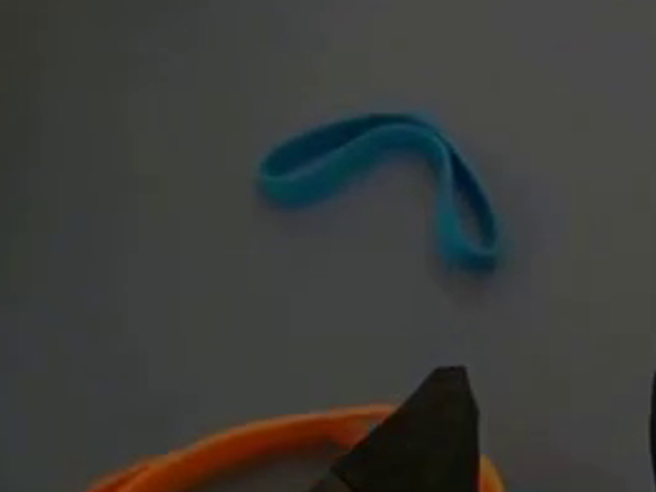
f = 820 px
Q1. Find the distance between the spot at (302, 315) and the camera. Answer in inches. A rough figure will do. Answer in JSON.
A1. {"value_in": 7}

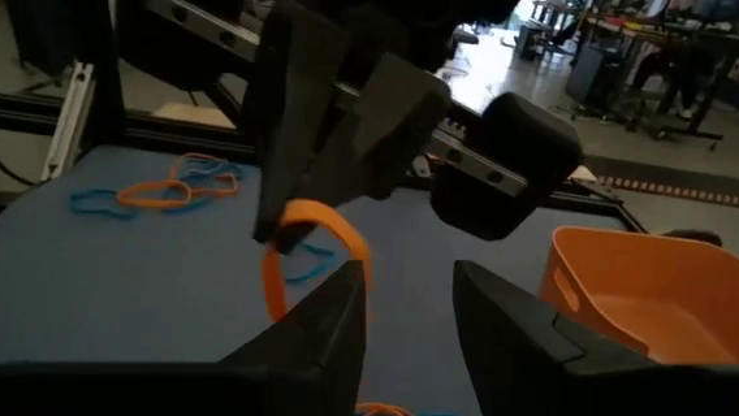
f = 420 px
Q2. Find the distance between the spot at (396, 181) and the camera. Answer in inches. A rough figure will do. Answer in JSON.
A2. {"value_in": 7}

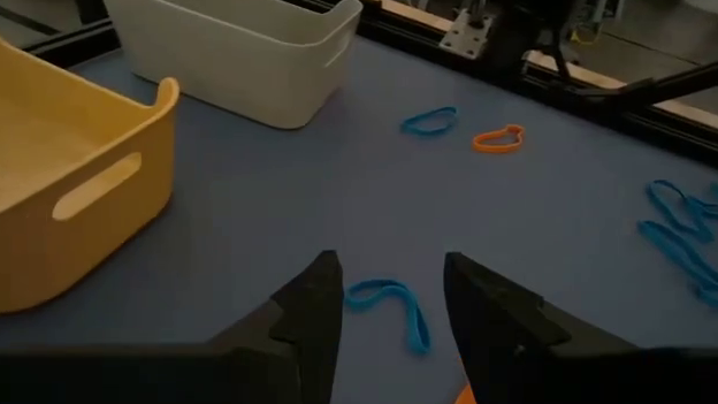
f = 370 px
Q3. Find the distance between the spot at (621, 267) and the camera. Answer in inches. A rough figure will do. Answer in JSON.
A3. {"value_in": 11}

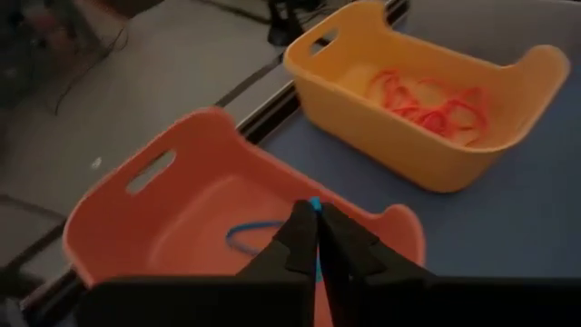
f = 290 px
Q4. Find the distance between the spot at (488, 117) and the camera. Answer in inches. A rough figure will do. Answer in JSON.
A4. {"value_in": 11}

